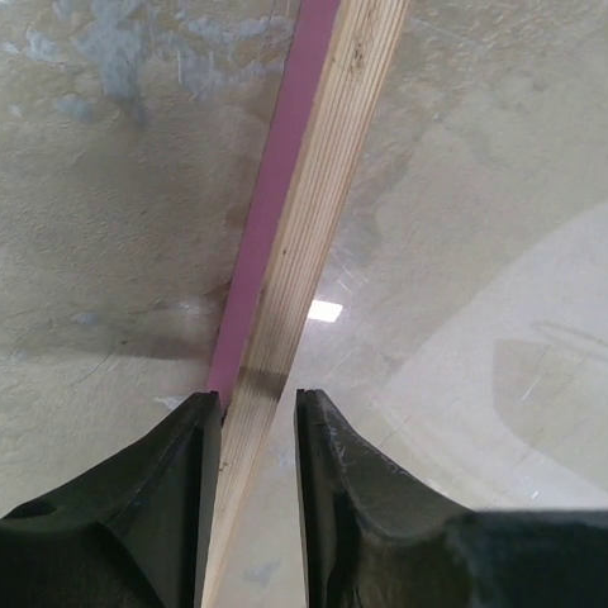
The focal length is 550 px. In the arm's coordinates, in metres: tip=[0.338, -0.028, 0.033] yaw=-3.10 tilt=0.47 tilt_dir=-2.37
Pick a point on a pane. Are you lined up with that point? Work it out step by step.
Pane: at (1, 155)
Going straight down, the gripper lands at: (256, 394)
Offset right in the picture ≈ -0.050 m
Offset up in the picture ≈ 0.066 m
Picture right, in the arm's axes = (cos(yaw), sin(yaw)) = (cos(-3.10), sin(-3.10)) = (-0.999, -0.042)
Picture up, in the arm's axes = (-sin(yaw), cos(yaw)) = (0.042, -0.999)
Move = offset right * picture right + offset up * picture up = -0.050 * (-0.999, -0.042) + 0.066 * (0.042, -0.999) = (0.053, -0.064) m
New position = tip + move = (0.338, -0.028) + (0.053, -0.064) = (0.391, -0.092) m
Length of the move = sqrt(0.053^2 + (-0.064)^2) = 0.083 m
Lined up (within 0.02 m)? 0.083 >= 0.02, so no
